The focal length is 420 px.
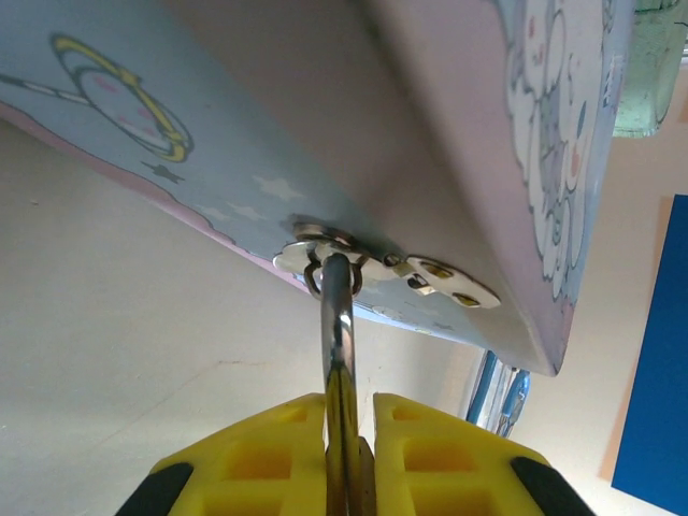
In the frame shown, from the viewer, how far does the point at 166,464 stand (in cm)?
6.4

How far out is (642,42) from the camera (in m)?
0.230

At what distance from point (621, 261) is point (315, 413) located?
672mm

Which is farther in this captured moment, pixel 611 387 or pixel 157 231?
pixel 611 387

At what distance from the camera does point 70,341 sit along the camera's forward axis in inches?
3.36

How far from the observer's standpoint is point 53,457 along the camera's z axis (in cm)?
8.7

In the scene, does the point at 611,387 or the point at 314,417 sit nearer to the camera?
the point at 314,417

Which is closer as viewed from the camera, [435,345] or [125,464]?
[125,464]

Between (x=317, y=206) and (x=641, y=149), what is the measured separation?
75.6 cm

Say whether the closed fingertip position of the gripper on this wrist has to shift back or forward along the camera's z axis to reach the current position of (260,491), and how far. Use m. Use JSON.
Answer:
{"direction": "back", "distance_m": 0.035}

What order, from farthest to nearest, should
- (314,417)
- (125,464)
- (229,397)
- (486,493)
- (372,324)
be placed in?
(372,324) → (229,397) → (125,464) → (314,417) → (486,493)

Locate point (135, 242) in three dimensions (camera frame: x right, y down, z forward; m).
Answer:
(-0.046, -0.003, 0.093)

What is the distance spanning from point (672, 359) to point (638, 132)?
37.4 centimetres

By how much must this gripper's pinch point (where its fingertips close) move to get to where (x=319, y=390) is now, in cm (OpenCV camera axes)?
(-1.1, 1.7, 7.2)

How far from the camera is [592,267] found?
24.71 inches

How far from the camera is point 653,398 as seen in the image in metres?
0.549

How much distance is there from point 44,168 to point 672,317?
0.704 m

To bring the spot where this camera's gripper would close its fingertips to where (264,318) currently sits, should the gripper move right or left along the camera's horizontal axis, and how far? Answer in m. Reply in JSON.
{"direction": "left", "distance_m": 0.026}

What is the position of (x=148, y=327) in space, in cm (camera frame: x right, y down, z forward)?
(-4.6, 1.7, 9.9)

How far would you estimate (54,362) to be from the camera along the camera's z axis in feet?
0.274

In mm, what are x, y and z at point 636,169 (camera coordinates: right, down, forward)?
(446, -134, 639)

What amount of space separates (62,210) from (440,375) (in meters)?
0.250

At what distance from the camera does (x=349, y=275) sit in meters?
0.075

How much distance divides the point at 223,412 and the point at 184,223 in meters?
0.059

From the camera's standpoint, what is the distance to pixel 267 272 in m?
0.129

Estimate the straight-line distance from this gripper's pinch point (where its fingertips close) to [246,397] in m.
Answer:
0.051

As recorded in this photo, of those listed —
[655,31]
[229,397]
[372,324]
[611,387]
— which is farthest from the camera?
[611,387]
